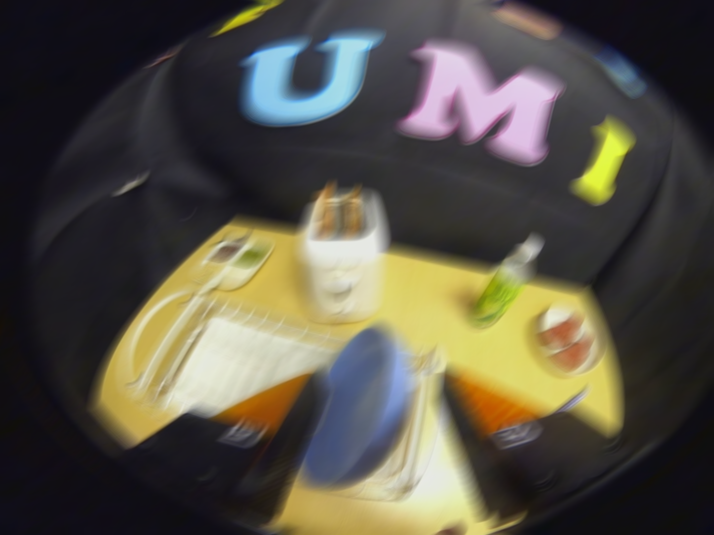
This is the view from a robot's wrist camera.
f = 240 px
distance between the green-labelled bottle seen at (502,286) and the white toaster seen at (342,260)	25.8 centimetres.
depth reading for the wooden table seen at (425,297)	48.0 centimetres.
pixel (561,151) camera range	37.3 centimetres.
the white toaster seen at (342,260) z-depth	33.4 centimetres.
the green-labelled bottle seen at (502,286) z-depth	34.4 centimetres.
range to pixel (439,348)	38.9 centimetres.
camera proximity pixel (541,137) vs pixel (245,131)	Pixel (541,137).
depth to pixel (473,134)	42.0 centimetres.
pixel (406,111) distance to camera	41.5 centimetres.
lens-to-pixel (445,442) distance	25.0 centimetres.
